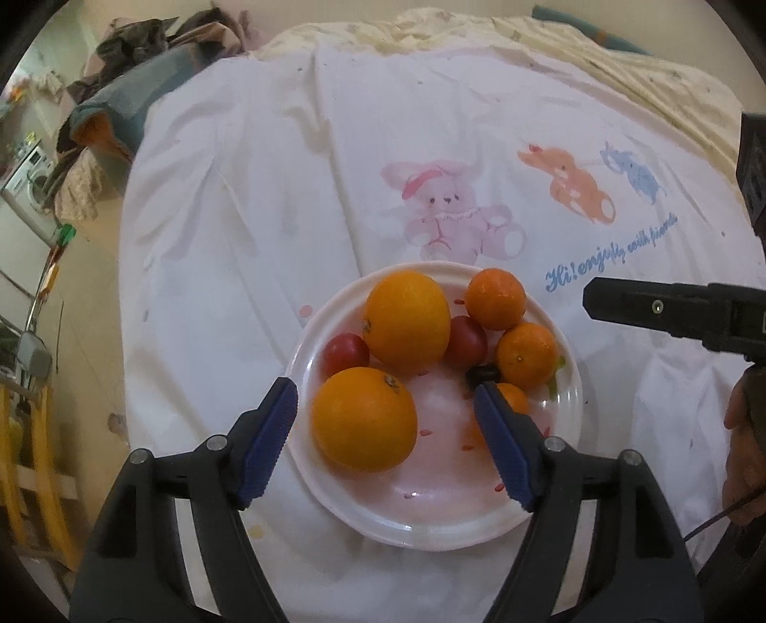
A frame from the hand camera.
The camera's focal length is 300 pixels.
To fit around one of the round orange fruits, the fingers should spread 5.3 centimetres.
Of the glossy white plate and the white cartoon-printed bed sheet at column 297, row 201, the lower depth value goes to the glossy white plate.
